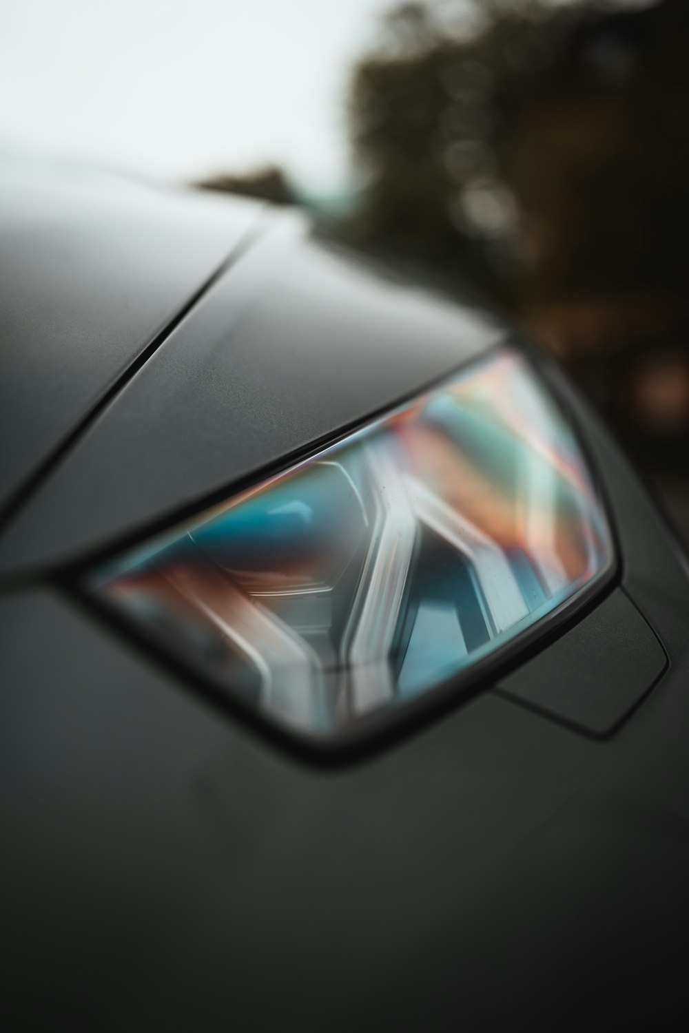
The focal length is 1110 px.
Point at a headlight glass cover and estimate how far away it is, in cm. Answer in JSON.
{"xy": [380, 557], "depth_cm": 103.0}
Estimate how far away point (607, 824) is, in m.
0.91
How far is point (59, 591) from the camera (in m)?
0.89
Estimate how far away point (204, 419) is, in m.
1.03
